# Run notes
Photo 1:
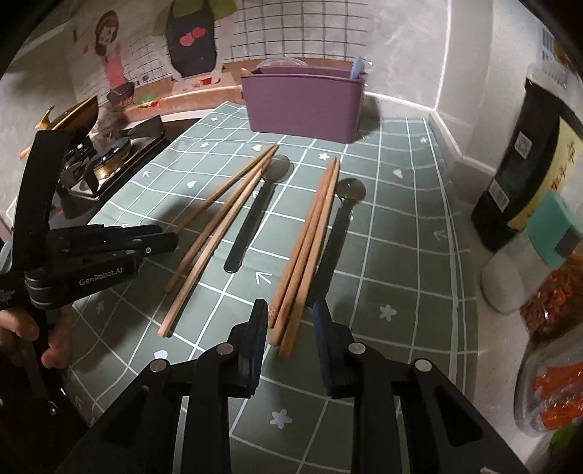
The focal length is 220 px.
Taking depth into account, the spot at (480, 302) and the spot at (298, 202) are 212 mm apart.
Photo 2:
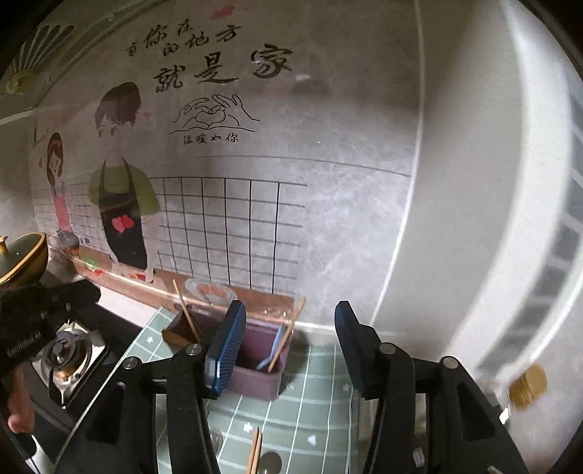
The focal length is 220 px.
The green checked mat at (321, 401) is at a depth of 307 mm.
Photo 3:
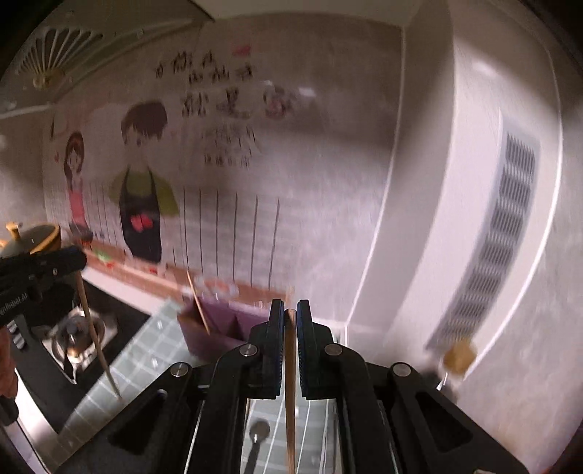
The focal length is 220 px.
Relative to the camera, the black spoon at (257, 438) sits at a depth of 268 mm.
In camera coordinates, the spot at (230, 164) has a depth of 384 mm.
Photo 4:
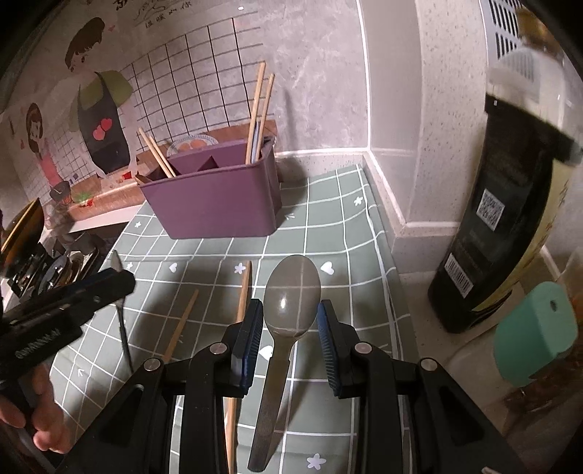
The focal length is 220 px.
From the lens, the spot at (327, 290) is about 220 mm away.
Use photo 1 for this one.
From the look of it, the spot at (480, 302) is 149 mm from the camera.
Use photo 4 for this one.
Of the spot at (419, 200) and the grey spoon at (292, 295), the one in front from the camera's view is the grey spoon at (292, 295).
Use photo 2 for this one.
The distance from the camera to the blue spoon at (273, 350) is 294 mm.
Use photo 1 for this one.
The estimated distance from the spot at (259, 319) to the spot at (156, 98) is 724 mm.
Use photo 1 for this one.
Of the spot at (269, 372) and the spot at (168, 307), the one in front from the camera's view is the spot at (269, 372).
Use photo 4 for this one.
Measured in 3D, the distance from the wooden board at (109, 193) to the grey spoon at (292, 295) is 587 mm.
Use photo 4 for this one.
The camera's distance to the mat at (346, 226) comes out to 271 mm.
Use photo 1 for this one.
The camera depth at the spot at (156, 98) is 474 mm.
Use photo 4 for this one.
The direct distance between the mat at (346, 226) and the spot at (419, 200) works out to 107 mm.
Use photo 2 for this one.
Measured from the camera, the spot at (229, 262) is 375 mm away.
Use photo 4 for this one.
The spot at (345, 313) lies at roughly 200 mm from the camera.
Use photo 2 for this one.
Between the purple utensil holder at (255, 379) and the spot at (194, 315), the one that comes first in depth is the purple utensil holder at (255, 379).
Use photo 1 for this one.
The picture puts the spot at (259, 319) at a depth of 100 mm.
